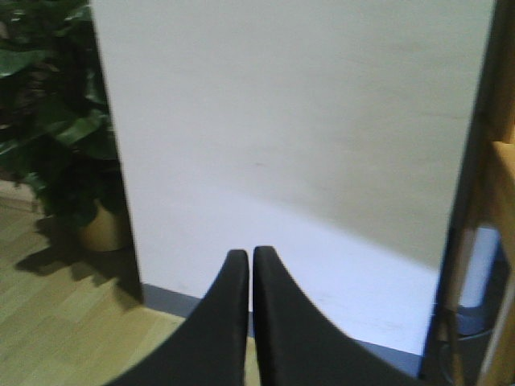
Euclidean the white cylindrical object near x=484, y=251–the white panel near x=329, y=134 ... 0.584 m
